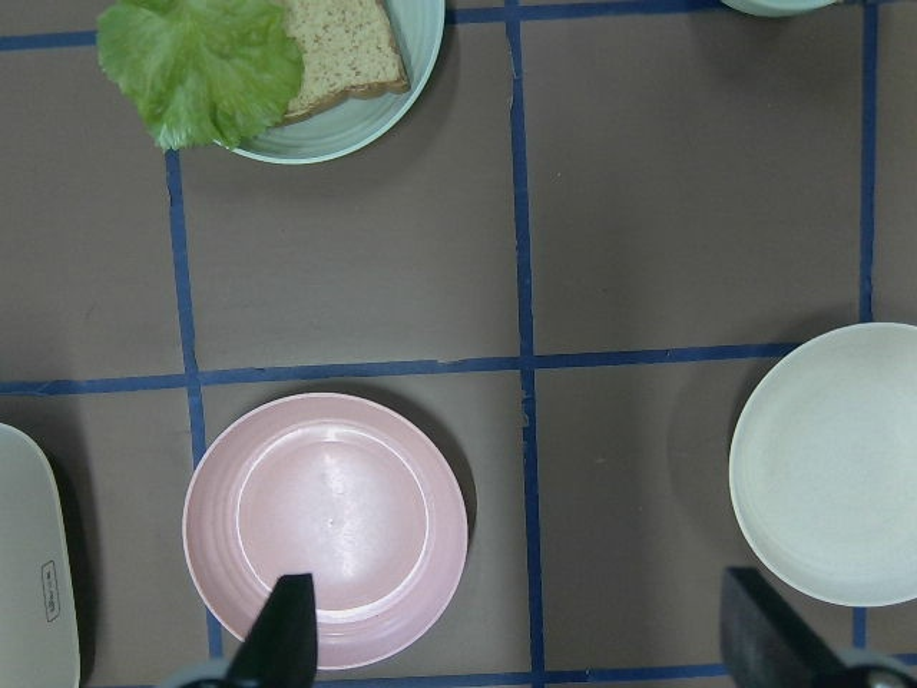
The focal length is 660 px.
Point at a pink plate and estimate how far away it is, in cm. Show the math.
Pixel: (325, 529)
Edge pixels: (192, 478), (460, 577)
Size in the image = sqrt((460 - 192)**2 + (577 - 478)**2) = 286 px
Actual size ~ 20.4 cm
Depth = focal length * actual size / size in the image = 660 * 20.4 / 286 = 47.1 cm
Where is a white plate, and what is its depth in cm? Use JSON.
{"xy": [838, 459], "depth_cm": 48.2}
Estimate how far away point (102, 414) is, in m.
0.49
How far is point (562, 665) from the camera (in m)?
0.51
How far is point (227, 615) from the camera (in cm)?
48.3
